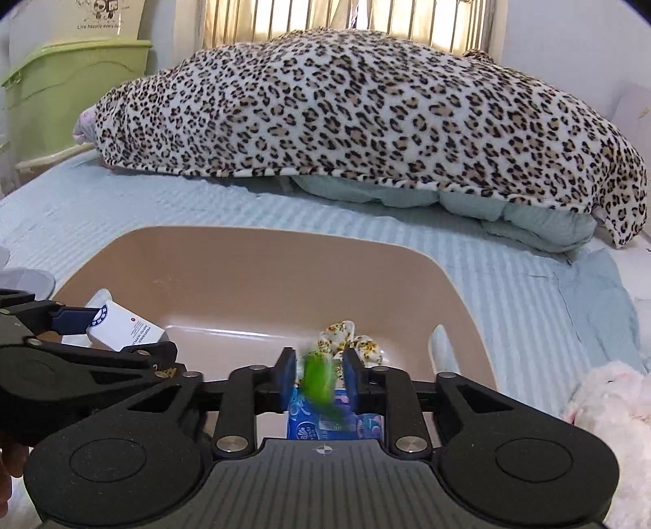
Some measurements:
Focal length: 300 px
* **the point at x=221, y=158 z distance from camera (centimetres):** 57
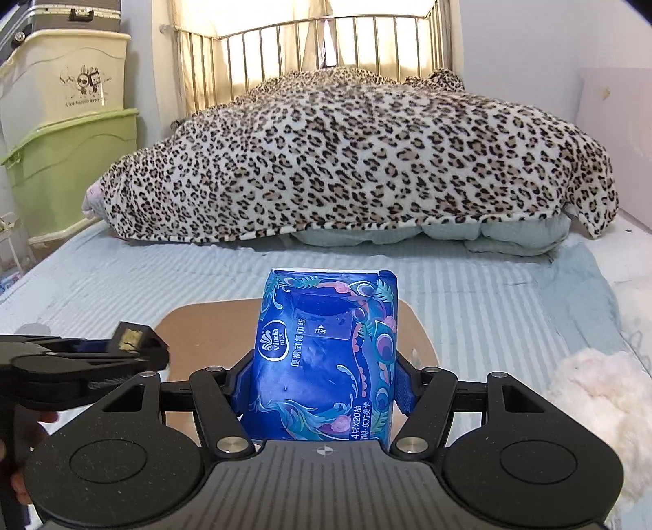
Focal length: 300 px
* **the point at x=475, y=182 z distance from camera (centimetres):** 53
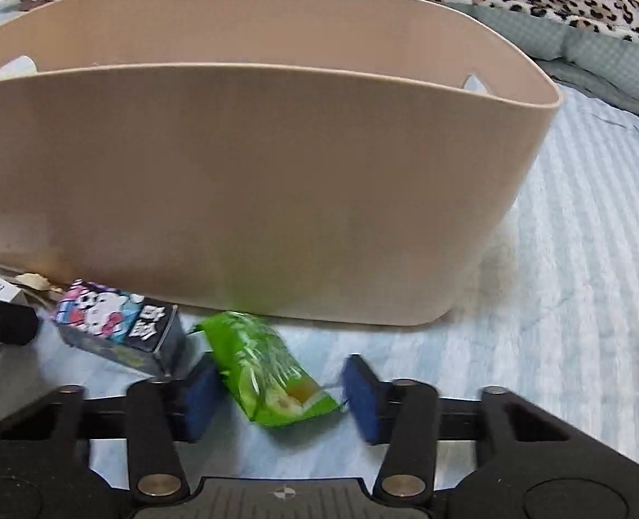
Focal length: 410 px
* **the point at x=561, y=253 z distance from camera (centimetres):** 23
